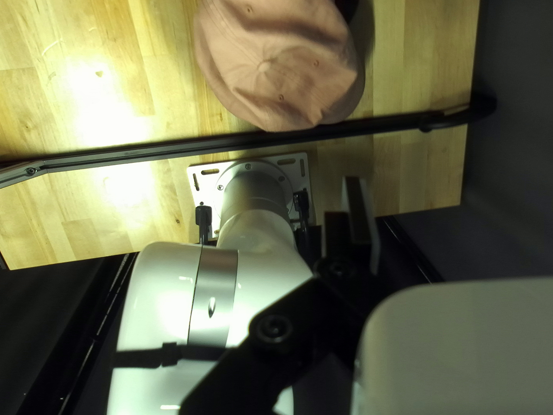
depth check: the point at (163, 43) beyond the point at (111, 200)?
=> No.
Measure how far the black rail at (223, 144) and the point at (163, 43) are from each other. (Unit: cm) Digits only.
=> 15.8
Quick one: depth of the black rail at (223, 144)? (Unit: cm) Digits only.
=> 61.7
